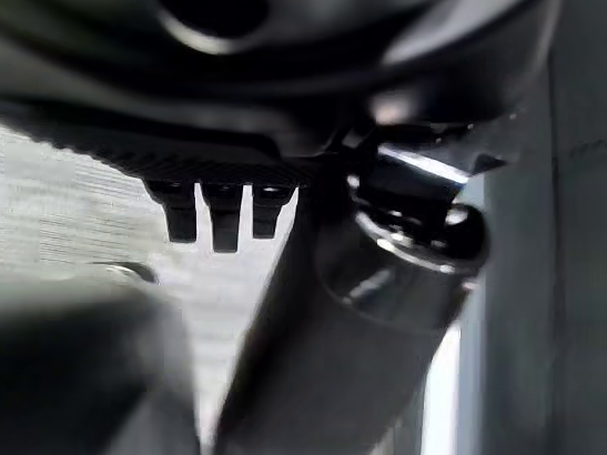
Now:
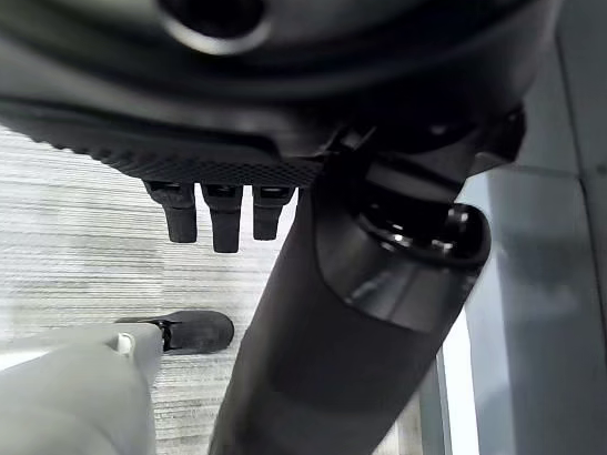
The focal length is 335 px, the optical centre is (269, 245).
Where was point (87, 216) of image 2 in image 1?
hidden
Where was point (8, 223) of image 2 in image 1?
hidden
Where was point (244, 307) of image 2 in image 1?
hidden
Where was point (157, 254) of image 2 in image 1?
hidden
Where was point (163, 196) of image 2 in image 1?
on the gripper
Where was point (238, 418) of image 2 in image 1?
on the gripper
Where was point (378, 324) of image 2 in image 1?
on the gripper
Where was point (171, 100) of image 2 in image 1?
on the gripper
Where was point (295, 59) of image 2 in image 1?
on the gripper
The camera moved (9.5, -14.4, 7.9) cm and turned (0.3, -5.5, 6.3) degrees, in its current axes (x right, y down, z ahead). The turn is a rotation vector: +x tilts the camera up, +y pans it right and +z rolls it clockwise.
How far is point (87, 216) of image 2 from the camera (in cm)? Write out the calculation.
Match in image 1: hidden, so can't triangulate
Depth by eye ~ 56.9 cm
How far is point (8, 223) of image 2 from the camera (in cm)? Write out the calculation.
Match in image 1: hidden, so can't triangulate
Depth by eye ~ 54.1 cm
